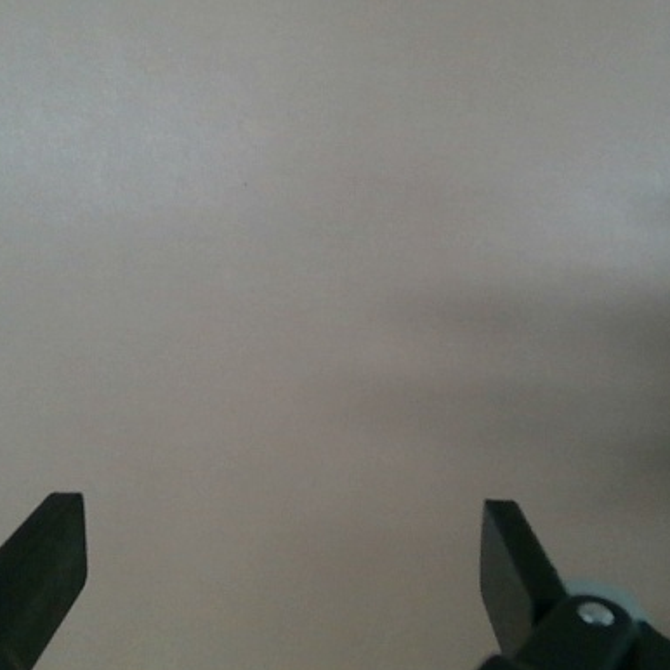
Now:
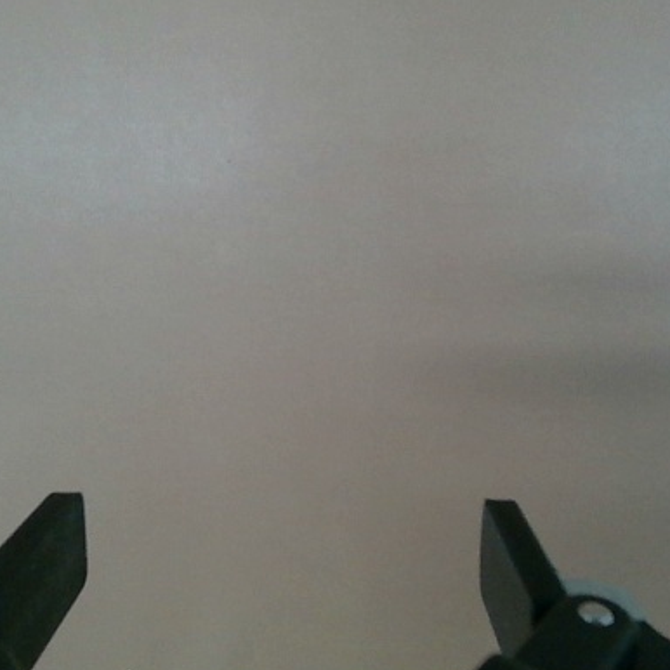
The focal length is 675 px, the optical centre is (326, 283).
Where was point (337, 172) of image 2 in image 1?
[353, 207]
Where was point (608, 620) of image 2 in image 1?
on the gripper
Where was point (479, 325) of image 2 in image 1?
[477, 375]
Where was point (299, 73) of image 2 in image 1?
[326, 104]
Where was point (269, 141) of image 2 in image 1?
[288, 168]
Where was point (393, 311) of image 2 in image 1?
[393, 352]
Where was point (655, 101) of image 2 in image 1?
[667, 174]
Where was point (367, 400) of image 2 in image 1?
[357, 439]
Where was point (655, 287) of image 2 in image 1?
[649, 354]
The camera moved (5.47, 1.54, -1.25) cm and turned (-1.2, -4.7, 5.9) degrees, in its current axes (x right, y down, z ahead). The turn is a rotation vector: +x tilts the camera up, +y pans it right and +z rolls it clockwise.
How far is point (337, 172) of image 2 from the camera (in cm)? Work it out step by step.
Same point in image 1: (353, 207)
Lens distortion: small
With the camera's turn undone = (353, 207) rotated by (1.2, 4.7, -5.9) degrees = (400, 187)
Disparity in x = 400 − 337 = 63 px
Pixels from centre = 400 − 326 = 74 px
Depth = (focal length × move right − pixels from centre × move ahead) / disparity = (675 × 5.47 − 74 × (-1.25)) / 63 = (3692.25 − (-92.5)) / 63 = 3784.75 / 63 = 60.1 cm
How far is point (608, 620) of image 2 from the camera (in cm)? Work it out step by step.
Same point in image 1: it moves with the camera, so can't triangulate
Depth by eye ≈ 10.3 cm
